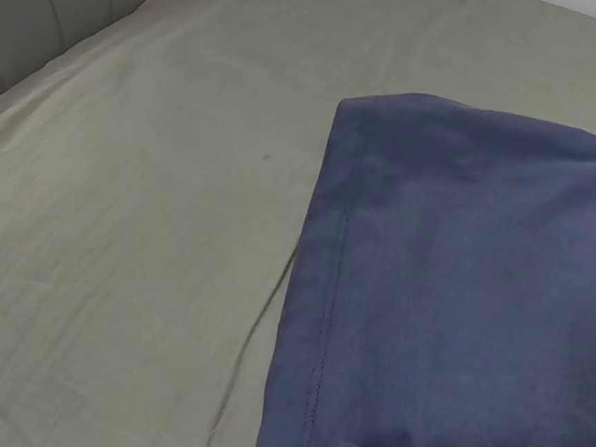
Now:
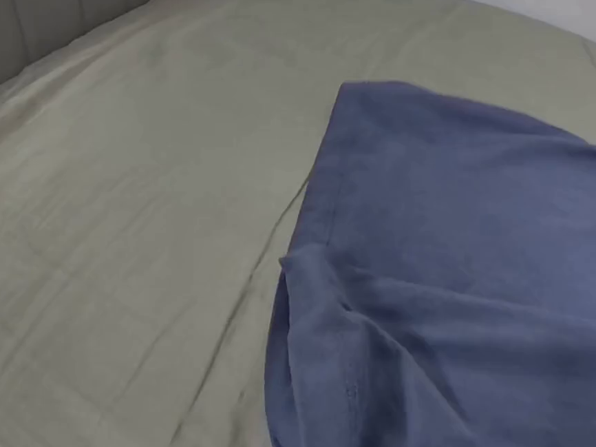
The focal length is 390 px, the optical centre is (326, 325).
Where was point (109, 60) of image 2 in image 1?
[75, 86]
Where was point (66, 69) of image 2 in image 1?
[31, 99]
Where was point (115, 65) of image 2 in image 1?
[80, 91]
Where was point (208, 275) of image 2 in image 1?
[155, 431]
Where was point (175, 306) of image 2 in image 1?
out of view
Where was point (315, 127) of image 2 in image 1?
[308, 166]
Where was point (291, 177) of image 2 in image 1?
[272, 253]
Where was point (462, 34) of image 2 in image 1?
[483, 26]
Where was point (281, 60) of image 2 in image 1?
[268, 71]
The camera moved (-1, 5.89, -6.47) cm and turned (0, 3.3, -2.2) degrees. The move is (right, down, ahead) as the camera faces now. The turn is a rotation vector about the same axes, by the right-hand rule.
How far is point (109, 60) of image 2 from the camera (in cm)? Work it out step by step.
Same point in image 1: (75, 86)
Lens distortion: too large to triangulate
Depth ≈ 36.2 cm
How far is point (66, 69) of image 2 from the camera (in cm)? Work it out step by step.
Same point in image 1: (31, 99)
Lens distortion: too large to triangulate
Depth ≈ 36.0 cm
